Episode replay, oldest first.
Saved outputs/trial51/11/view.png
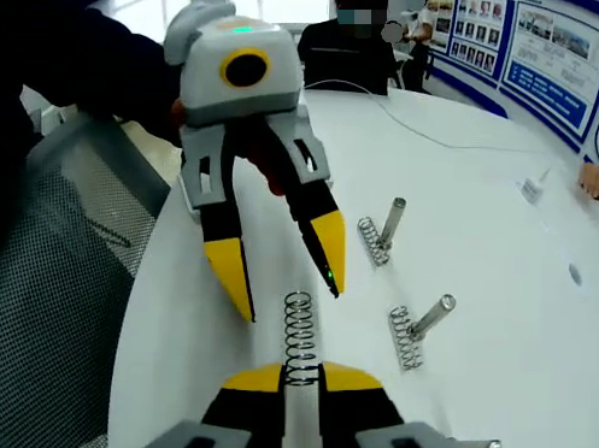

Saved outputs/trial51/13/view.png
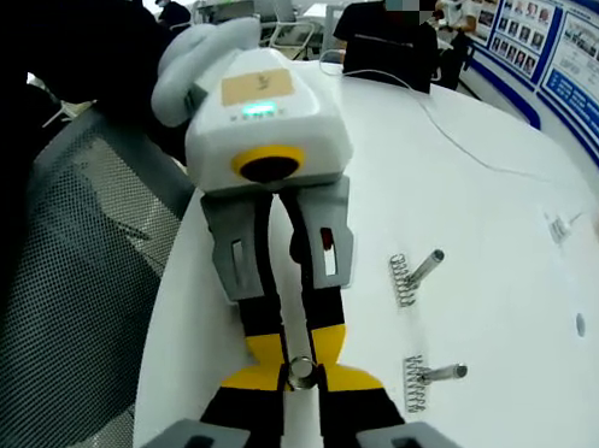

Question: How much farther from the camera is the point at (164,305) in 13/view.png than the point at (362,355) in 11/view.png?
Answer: 4.0 cm.

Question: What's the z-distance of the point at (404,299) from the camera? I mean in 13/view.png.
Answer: Approximately 22.2 cm.

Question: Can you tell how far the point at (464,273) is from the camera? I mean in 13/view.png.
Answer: Approximately 23.9 cm.

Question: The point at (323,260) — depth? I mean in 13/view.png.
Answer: Approximately 13.7 cm.

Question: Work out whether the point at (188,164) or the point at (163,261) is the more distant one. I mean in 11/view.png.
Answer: The point at (163,261).

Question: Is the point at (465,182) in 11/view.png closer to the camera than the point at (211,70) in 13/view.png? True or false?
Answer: False.

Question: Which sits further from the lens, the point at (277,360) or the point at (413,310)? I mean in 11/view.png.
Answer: The point at (413,310).

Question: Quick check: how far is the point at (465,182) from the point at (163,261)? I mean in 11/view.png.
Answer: Approximately 42.4 cm.

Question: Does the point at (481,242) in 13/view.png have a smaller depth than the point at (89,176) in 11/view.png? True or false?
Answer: False.

